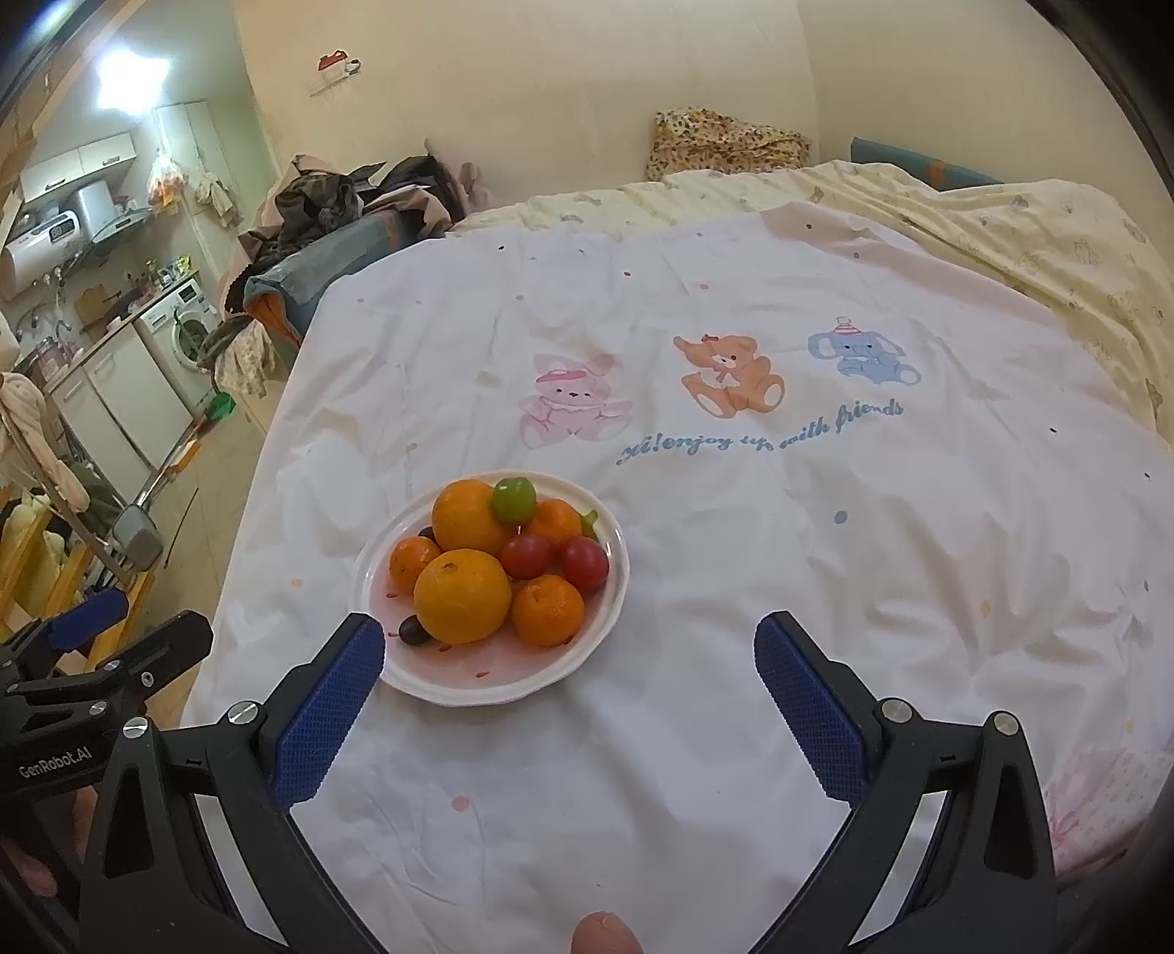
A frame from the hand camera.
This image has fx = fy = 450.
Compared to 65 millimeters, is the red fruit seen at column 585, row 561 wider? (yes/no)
no

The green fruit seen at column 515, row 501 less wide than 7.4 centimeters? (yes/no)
yes

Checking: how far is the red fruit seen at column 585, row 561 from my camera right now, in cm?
28.0 centimeters

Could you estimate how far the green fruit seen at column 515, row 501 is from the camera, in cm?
30.1 centimeters

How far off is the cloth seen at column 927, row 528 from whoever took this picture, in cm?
23.7 centimeters

